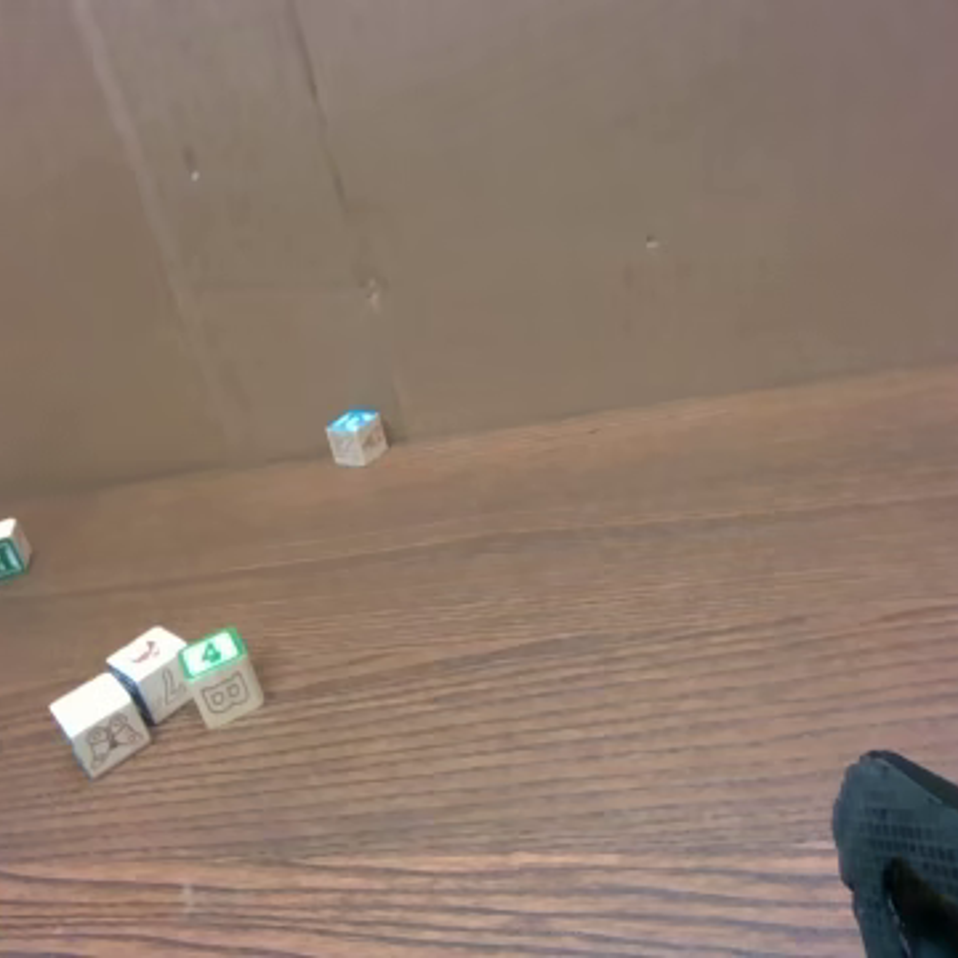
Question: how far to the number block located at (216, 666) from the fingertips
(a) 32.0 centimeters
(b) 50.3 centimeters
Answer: (a) 32.0 centimeters

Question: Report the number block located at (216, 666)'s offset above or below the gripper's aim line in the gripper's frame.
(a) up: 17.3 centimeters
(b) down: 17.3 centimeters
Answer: (b) down: 17.3 centimeters

